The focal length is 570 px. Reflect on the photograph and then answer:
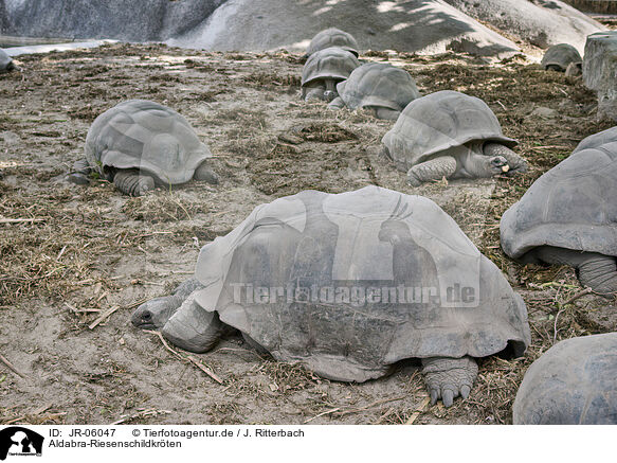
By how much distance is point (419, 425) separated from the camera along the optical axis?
206cm

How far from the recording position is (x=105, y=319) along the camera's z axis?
2.91 m

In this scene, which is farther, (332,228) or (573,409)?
(332,228)

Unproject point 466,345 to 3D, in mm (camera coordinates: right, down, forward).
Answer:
(654, 474, 2368)

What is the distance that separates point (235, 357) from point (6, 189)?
310 cm

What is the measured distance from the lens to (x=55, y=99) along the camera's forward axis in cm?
799

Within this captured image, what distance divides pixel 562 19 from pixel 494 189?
13.2 meters

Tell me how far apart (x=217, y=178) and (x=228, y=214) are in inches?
29.9

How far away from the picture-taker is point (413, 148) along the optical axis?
204 inches

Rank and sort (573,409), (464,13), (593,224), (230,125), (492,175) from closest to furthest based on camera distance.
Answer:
(573,409)
(593,224)
(492,175)
(230,125)
(464,13)

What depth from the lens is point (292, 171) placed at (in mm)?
5180

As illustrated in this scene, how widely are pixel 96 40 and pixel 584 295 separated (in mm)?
15644

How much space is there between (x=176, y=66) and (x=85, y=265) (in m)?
8.07

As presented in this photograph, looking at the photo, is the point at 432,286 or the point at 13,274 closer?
the point at 432,286

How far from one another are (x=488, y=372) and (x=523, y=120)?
4.96m

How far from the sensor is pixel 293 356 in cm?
251

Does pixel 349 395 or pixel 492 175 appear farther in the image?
pixel 492 175

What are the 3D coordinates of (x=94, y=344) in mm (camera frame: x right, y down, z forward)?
(-1015, 537, 2708)

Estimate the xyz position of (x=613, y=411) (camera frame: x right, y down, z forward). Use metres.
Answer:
(0.92, 0.54, 1.72)

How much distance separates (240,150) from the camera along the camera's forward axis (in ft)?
18.7

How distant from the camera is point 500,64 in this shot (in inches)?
440

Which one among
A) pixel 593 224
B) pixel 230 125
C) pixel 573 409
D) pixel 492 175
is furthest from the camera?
pixel 230 125

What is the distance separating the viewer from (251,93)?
828 centimetres
